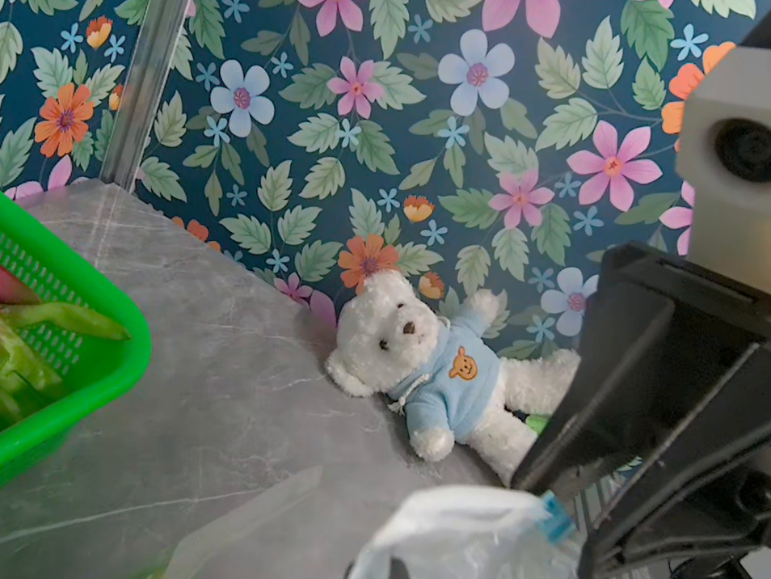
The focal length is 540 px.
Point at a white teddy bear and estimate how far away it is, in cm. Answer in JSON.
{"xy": [408, 354], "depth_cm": 59.9}
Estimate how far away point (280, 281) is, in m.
0.795
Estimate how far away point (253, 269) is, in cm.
79.6
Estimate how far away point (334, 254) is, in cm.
76.3
